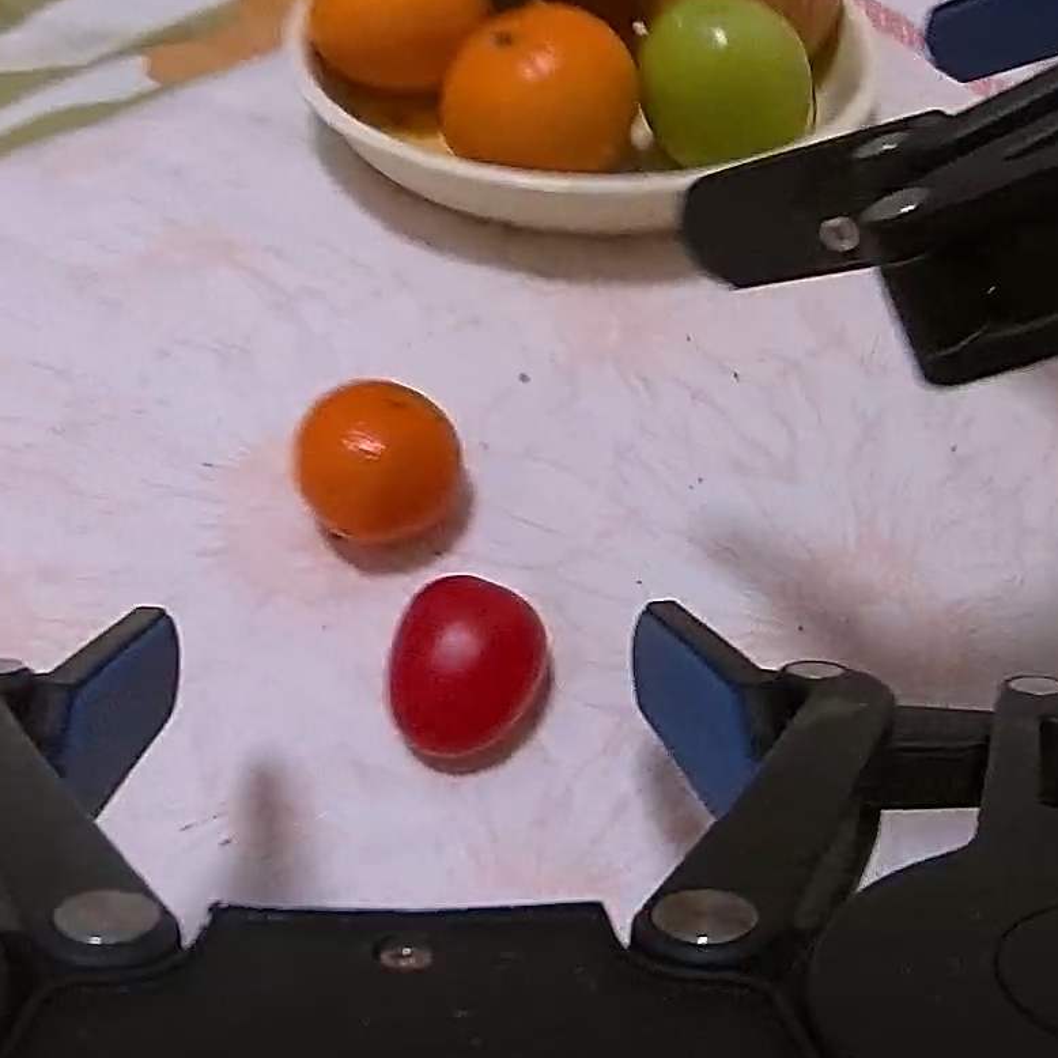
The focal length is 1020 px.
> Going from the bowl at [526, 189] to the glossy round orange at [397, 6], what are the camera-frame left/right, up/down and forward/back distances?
3.4 centimetres left, then 6.8 centimetres up, then 4.0 centimetres forward
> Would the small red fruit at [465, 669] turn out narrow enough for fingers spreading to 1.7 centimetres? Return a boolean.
false
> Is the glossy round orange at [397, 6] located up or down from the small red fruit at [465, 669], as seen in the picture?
up
